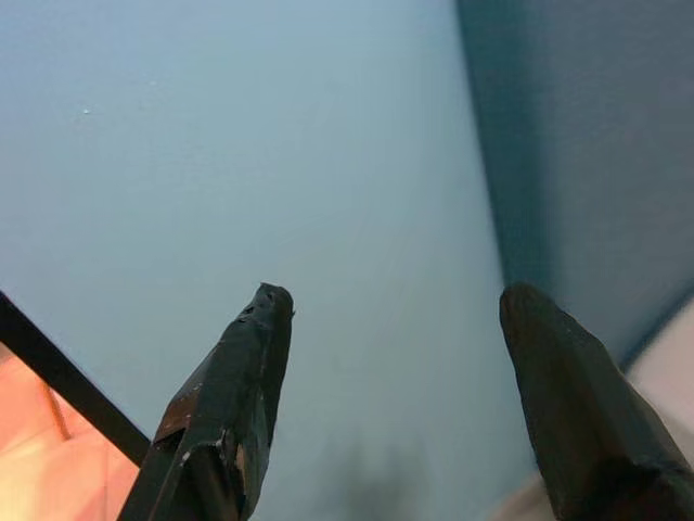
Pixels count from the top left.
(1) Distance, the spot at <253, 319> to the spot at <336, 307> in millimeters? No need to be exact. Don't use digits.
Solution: three hundred millimetres
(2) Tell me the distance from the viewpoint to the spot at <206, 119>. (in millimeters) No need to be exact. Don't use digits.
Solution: two hundred seventy-four millimetres
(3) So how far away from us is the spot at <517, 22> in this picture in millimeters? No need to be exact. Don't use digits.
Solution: three hundred thirty millimetres
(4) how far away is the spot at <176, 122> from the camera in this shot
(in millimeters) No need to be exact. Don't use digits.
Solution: two hundred sixty-seven millimetres
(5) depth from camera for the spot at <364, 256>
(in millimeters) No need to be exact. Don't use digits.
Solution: three hundred seventy-eight millimetres
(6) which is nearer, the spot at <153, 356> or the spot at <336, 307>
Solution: the spot at <153, 356>
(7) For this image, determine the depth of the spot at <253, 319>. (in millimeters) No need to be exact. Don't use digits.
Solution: eighty-nine millimetres
